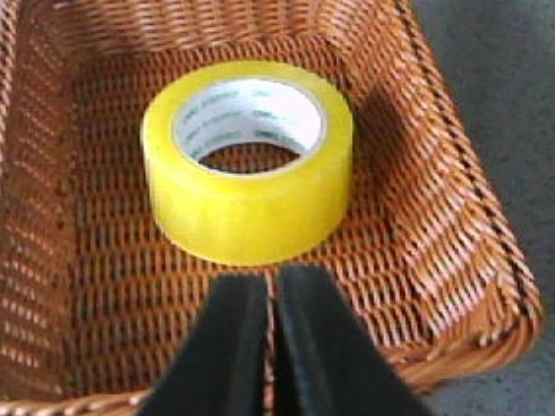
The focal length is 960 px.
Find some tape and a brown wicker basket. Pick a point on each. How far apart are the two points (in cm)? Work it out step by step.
Tape: pixel (225, 217), depth ≈ 47.0 cm
Brown wicker basket: pixel (77, 302), depth ≈ 48.2 cm
Offset across the image ≈ 8.6 cm
Depth offset = 48.2 - 47.0 = 1.2 cm
Distance = sqrt(offset across the image^2 + depth offset^2) = sqrt(8.6^2 + 1.2^2) = 8.7 cm
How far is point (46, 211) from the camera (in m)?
0.504
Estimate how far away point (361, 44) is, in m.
0.606
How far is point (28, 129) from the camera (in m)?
0.530
